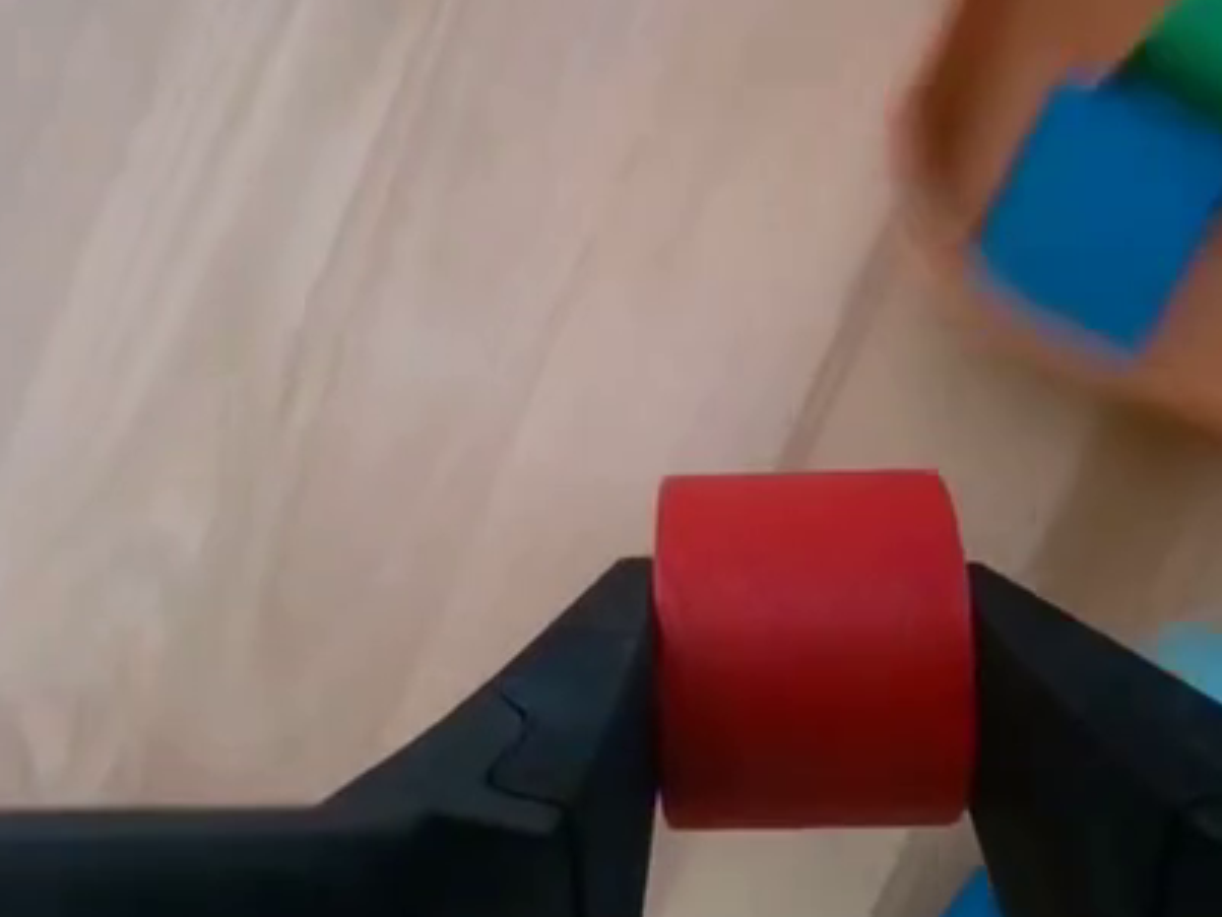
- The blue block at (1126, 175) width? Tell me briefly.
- The blue block at (1126, 175) measures 3.1 centimetres across.
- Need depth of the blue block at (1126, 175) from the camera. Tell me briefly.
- The blue block at (1126, 175) sits 15.1 centimetres from the camera.
